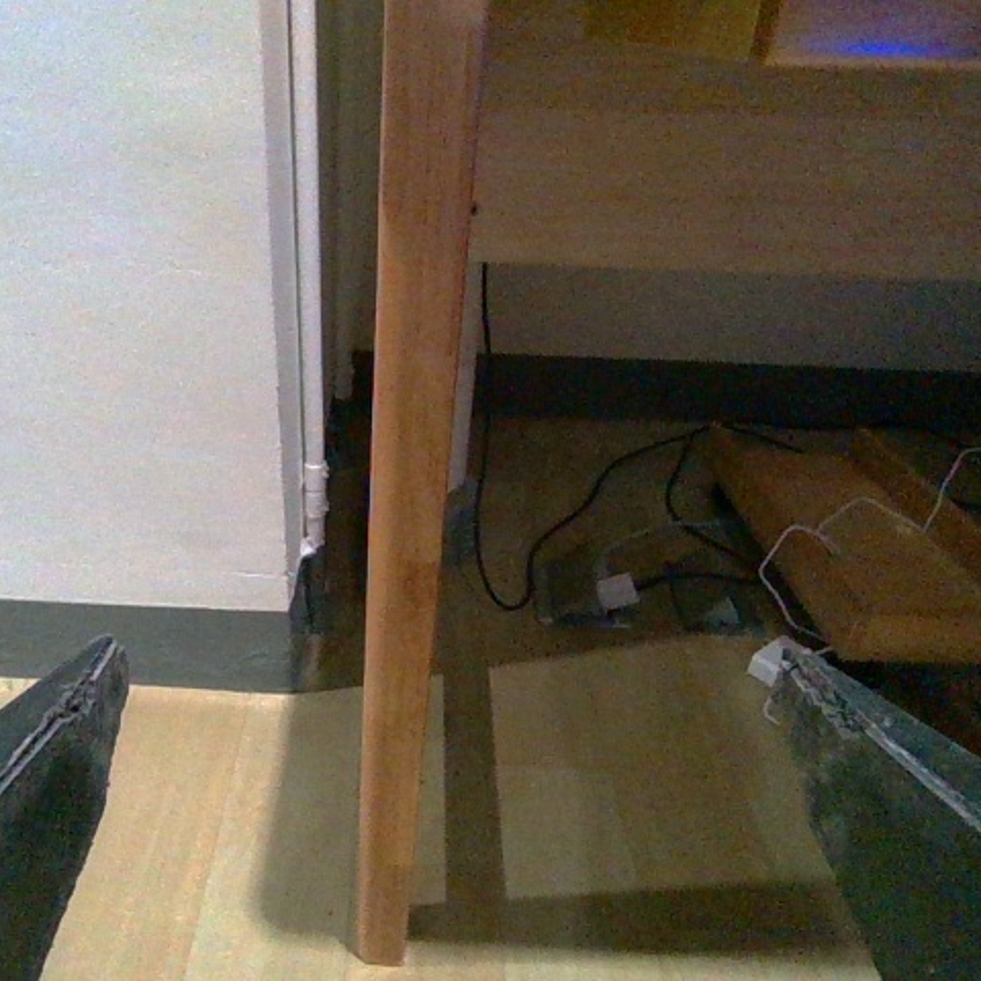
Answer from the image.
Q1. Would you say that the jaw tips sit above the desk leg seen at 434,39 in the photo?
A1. No.

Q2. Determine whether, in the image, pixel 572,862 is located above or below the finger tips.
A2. Below.

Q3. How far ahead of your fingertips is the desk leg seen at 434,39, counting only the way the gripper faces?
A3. Around 279 millimetres.

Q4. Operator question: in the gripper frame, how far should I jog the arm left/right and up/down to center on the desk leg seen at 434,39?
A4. Right by 13 millimetres, then up by 68 millimetres.

